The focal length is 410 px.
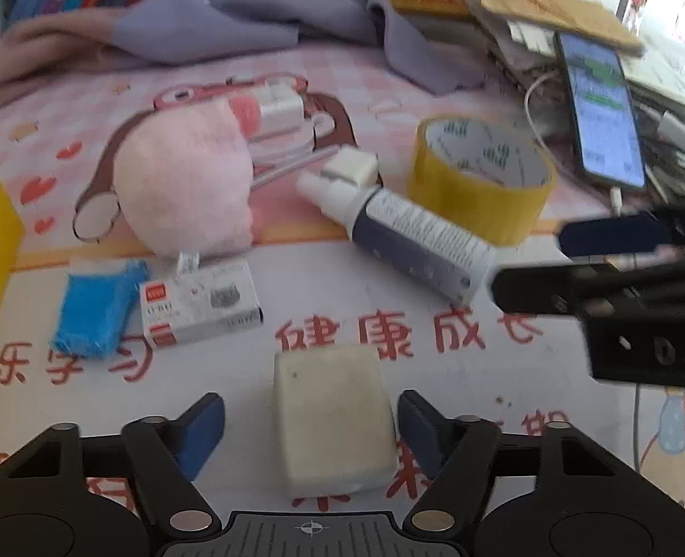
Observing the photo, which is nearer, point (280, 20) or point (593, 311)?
point (593, 311)

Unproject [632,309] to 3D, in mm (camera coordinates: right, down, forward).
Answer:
(71, 6, 82)

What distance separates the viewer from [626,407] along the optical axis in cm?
17.9

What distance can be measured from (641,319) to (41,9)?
0.73 meters

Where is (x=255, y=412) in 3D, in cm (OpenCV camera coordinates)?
(-3.7, 5.7, 16.7)

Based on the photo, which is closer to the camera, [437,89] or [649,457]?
[649,457]

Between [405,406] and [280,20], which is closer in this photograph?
[405,406]

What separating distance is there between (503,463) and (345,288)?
0.14 meters

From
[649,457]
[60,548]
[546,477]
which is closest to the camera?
[60,548]

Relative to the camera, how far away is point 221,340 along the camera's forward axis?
187 millimetres

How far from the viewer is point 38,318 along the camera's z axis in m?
0.18

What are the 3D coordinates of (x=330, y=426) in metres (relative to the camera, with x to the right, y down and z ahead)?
(-0.004, 0.051, 0.138)

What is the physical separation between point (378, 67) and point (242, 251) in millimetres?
280

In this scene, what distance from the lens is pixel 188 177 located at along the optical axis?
0.555 ft

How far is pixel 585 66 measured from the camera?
11.70 inches

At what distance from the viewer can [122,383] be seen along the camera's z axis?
16.8cm

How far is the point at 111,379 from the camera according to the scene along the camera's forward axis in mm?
168

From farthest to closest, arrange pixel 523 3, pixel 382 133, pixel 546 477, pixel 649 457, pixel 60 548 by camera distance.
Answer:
pixel 523 3 > pixel 382 133 > pixel 649 457 > pixel 546 477 > pixel 60 548

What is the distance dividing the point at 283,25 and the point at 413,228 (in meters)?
0.34

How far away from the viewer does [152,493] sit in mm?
63

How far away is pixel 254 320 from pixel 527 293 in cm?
12.0

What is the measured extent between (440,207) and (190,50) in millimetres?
315

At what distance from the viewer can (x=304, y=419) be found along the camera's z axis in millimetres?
138
